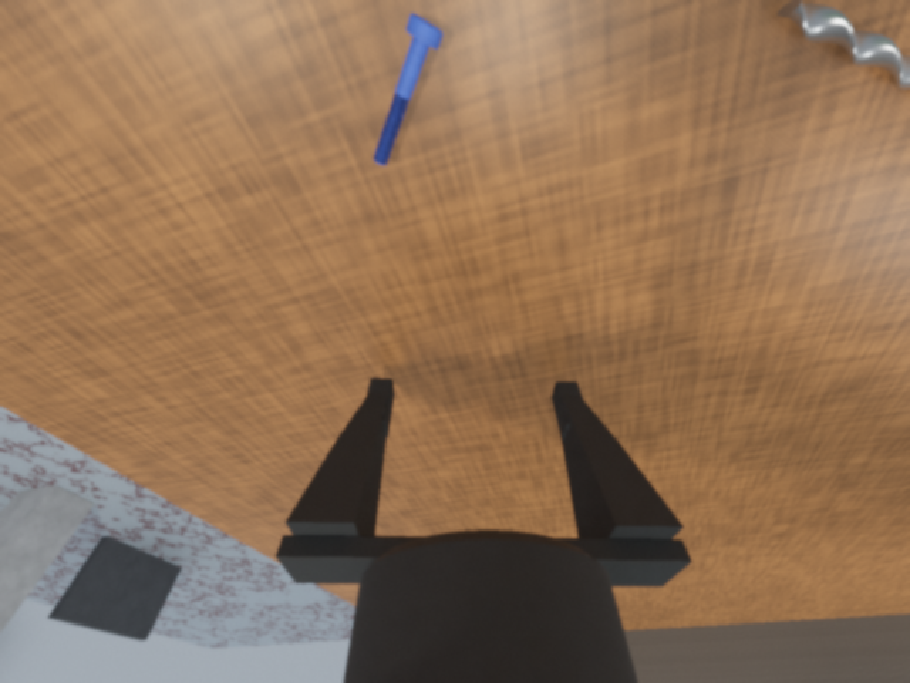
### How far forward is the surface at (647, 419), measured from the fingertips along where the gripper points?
0.3 in

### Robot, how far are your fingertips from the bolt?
4.1 in

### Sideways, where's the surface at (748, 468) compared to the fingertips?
6.1 in right

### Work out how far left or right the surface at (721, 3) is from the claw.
2.0 in right

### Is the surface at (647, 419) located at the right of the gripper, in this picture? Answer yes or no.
Yes

